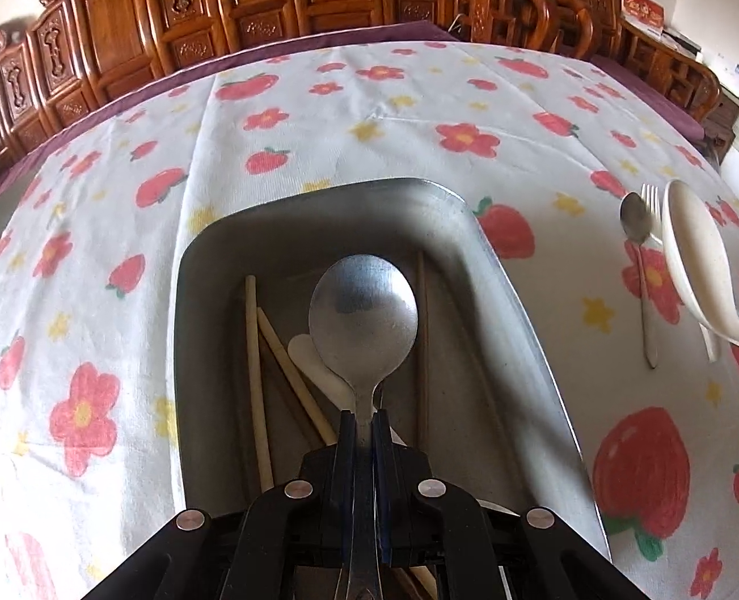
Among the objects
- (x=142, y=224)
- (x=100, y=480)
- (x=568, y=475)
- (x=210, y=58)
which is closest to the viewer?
(x=568, y=475)

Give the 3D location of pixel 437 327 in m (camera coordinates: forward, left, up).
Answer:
(0.169, -0.033, -0.013)

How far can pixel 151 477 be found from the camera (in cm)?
13.0

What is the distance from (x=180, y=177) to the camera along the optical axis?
9.96 inches

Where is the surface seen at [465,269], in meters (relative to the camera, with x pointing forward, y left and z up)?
(0.154, -0.043, 0.014)

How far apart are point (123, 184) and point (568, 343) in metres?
0.38

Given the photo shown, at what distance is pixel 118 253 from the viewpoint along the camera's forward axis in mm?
211

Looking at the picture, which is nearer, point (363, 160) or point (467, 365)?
point (467, 365)

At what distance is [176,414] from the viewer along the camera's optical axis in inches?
3.70

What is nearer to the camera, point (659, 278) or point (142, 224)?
point (659, 278)

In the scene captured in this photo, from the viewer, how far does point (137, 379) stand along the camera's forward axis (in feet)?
0.52

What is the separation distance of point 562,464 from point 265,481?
0.12m

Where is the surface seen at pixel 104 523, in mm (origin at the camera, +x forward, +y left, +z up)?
(113, 140, -112)

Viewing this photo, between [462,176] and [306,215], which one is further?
[462,176]

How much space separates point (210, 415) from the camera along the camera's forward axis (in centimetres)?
11.6

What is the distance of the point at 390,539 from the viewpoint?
6.1cm

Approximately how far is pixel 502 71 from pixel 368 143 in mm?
278

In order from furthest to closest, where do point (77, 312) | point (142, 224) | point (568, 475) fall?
point (142, 224) > point (77, 312) > point (568, 475)

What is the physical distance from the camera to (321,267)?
0.600 ft

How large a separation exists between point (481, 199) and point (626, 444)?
17.4 centimetres

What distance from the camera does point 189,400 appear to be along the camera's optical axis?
10.4cm

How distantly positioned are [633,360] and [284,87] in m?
0.41

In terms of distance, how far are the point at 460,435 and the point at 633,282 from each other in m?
0.16
